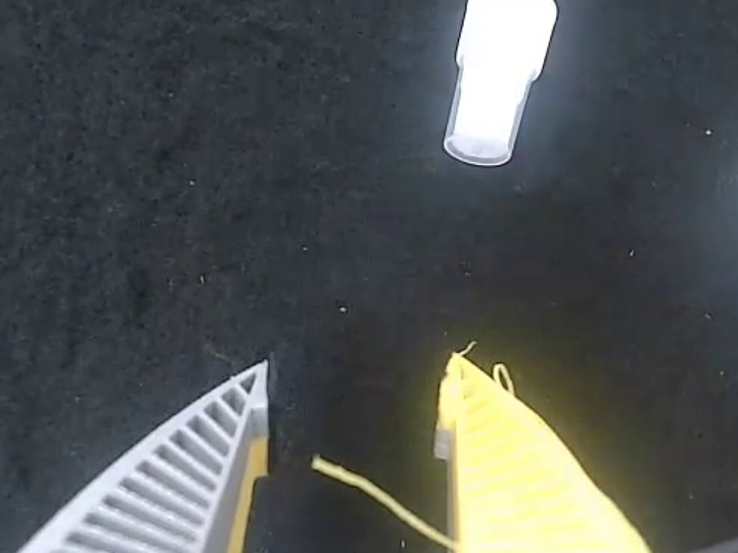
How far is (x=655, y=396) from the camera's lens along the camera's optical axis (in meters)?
0.18

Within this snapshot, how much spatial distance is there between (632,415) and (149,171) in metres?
0.14

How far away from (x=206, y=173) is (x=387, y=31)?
0.07 metres

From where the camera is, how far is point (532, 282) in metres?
0.18

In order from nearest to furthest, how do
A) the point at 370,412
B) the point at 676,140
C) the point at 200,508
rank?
the point at 200,508
the point at 370,412
the point at 676,140

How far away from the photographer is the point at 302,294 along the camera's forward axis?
0.17 m

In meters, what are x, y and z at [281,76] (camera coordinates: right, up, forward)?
(-0.023, 0.053, 0.183)

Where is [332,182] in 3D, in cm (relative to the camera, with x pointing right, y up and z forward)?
(-0.9, 2.4, 17.8)

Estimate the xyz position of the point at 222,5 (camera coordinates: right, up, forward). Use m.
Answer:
(-0.039, 0.072, 0.185)

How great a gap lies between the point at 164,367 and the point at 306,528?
0.163 feet

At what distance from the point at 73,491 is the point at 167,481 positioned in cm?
6.0

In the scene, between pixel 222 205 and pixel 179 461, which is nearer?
pixel 179 461

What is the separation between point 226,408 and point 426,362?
0.208 ft

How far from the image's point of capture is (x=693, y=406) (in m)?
0.18

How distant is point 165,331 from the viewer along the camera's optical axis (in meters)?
0.16

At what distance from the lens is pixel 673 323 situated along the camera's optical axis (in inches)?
7.31

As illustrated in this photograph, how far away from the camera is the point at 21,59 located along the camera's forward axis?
171 mm

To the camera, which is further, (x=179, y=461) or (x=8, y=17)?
(x=8, y=17)

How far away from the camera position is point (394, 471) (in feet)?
0.54

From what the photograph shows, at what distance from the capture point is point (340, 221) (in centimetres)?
17.6

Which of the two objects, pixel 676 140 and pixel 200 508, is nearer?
pixel 200 508

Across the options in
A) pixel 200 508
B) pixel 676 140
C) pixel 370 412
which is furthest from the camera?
pixel 676 140

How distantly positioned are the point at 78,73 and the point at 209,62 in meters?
0.03
